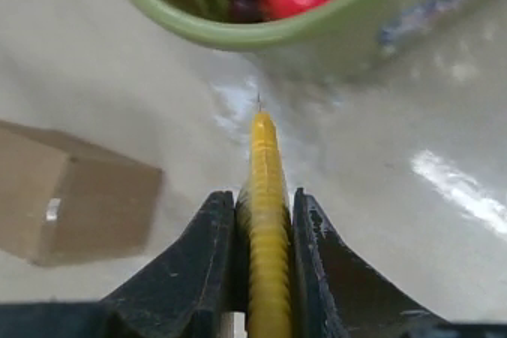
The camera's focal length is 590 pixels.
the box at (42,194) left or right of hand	left
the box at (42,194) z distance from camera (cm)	31
